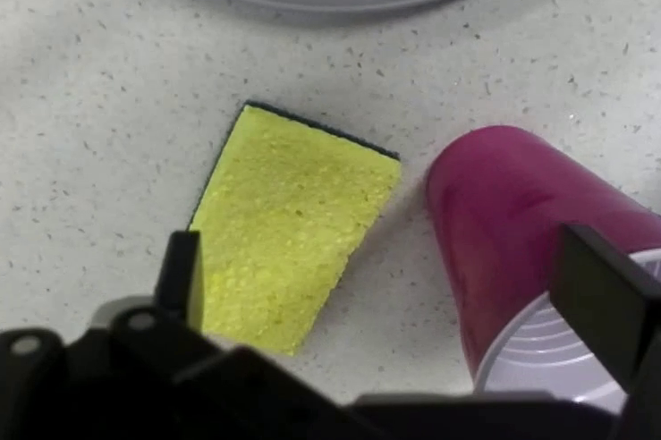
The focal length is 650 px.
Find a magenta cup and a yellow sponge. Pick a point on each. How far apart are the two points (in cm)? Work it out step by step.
Magenta cup: pixel (510, 188), depth ≈ 22.6 cm
Yellow sponge: pixel (299, 188), depth ≈ 26.4 cm
Offset in the image plane ≈ 7.0 cm
Depth offset = 26.4 - 22.6 = 3.8 cm
Distance = √(offset in the image plane² + depth offset²) = √(7.0² + 3.8²) = 8.0 cm
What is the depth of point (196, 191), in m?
0.285
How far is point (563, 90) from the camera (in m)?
0.270
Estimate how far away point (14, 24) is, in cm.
24.6
